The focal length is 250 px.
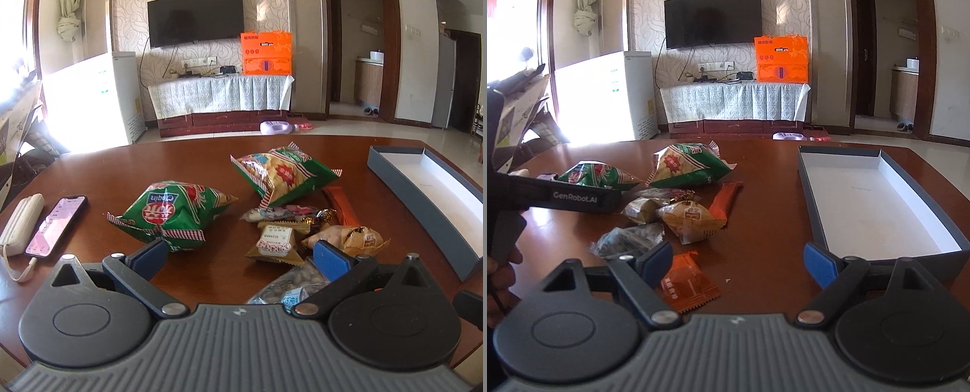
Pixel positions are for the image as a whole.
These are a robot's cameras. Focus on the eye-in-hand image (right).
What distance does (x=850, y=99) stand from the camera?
2.084m

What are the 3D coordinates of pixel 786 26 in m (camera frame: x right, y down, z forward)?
(0.521, -1.562, 1.886)

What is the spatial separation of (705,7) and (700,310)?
2456 mm

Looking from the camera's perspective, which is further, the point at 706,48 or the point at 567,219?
the point at 706,48

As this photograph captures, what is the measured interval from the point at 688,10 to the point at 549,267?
95.83 inches

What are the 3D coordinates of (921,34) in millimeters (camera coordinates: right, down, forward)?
(2118, -1764, 1677)

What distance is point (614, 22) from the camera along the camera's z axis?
202.5 centimetres

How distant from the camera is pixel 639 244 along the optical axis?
0.848 ft

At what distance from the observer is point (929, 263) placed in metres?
0.172

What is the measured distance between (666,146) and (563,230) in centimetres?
37.4

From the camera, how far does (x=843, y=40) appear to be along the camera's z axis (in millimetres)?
1807

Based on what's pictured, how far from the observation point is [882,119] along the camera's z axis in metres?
2.905

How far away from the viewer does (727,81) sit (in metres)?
1.945

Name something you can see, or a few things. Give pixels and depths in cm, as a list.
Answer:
- orange packet (687, 287): 21.5 cm
- empty grey box (882, 210): 31.6 cm

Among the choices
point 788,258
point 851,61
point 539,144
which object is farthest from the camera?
point 851,61

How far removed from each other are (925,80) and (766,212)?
9.436ft

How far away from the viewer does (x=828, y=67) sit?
1976 mm
